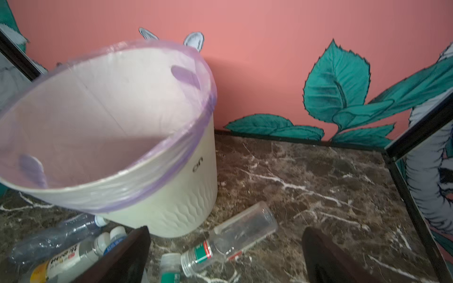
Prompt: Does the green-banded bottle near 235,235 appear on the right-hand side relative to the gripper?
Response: Yes

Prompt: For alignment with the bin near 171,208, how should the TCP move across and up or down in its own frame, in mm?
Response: Left: 76 millimetres, down: 96 millimetres

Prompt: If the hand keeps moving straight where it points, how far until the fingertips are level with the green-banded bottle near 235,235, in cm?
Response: 15.0 centimetres

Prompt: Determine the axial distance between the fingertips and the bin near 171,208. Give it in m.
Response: 0.111 metres

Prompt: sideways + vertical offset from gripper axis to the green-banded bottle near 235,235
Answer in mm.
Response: Right: 24 millimetres, down: 210 millimetres

